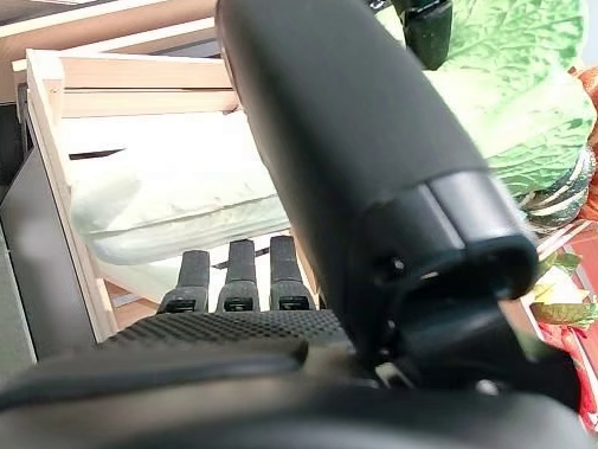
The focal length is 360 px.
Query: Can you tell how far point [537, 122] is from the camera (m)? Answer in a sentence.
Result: Point [537, 122] sits 0.200 m from the camera.
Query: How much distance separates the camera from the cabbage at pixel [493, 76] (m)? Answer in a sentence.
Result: The scene depth at the cabbage at pixel [493, 76] is 0.202 m.
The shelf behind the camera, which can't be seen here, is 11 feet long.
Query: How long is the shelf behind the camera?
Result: 11 feet
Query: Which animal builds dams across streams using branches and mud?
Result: The beaver
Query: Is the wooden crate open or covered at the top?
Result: Open at the top
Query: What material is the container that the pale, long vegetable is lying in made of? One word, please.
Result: Wood
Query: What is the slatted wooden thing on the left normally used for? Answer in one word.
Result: Storage
